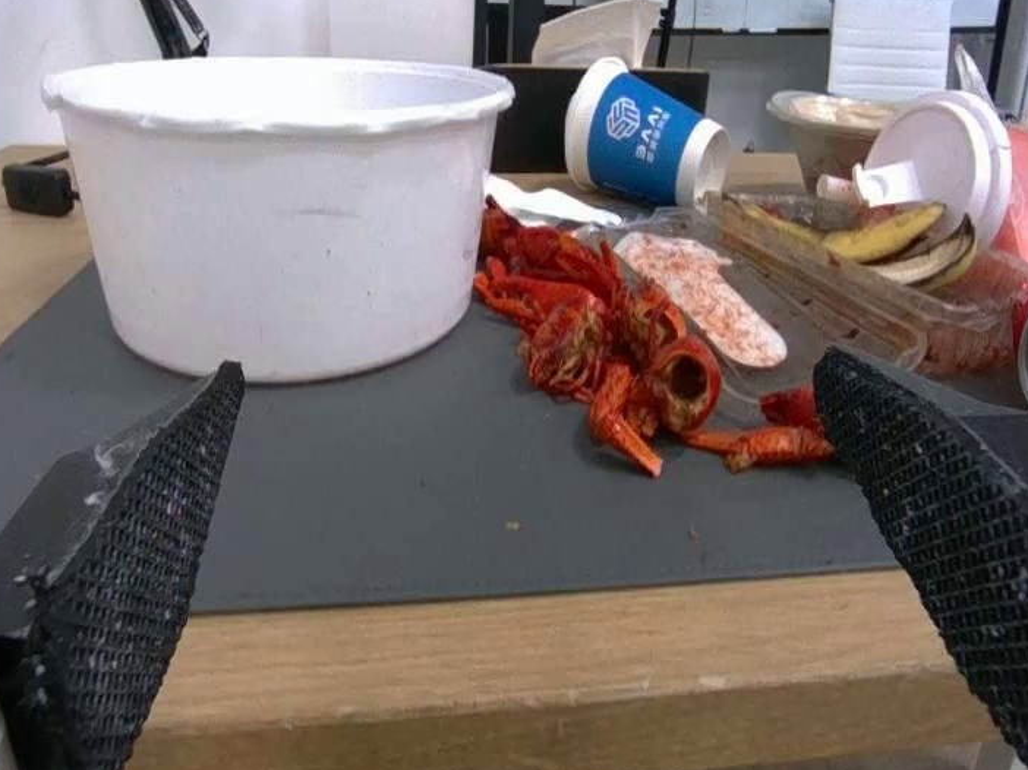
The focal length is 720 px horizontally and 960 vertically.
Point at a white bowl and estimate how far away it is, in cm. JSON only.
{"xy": [284, 208], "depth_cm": 27.2}
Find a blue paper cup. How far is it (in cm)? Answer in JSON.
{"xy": [636, 142], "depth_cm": 59.1}
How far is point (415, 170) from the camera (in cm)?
29.0
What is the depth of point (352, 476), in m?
0.26
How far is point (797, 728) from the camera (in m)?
0.18
